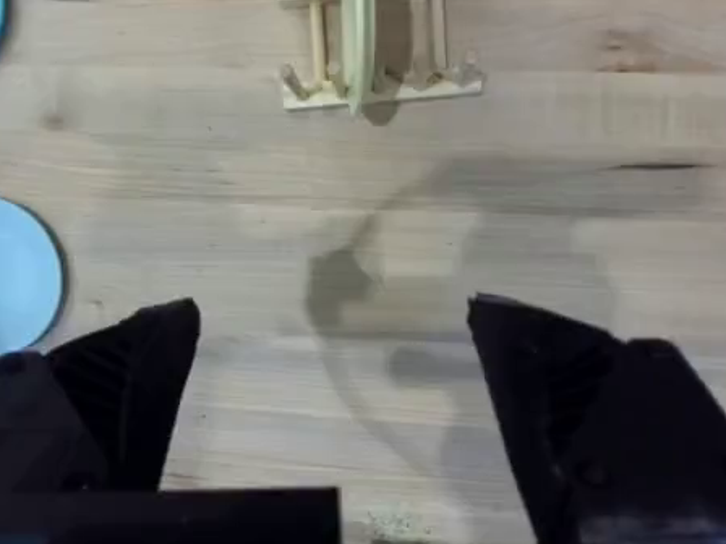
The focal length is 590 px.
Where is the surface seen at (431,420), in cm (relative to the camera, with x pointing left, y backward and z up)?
(-4.7, -41.0, -10.1)

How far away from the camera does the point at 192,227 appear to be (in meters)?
0.406

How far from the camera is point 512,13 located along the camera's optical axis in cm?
38.1

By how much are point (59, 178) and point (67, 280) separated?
0.240 ft

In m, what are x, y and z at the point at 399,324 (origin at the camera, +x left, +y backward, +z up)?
(-0.024, -0.405, -0.036)

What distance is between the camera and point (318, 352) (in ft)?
1.344

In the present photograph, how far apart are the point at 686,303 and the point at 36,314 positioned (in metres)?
0.442

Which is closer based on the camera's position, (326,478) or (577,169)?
(577,169)

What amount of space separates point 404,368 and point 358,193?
0.123 metres

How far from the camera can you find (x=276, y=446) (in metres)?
0.418

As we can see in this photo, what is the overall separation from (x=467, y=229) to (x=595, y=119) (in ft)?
0.345

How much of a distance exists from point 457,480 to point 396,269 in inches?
5.96

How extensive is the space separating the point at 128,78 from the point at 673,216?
14.61 inches

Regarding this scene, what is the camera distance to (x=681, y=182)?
1.264ft

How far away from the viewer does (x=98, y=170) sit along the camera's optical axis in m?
0.406

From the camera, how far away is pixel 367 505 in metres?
0.419

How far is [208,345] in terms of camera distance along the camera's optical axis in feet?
1.358

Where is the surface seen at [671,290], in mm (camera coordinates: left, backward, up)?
(-197, -392, -12)

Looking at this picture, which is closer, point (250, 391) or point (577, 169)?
point (577, 169)

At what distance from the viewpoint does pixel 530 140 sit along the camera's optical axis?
1.273 ft
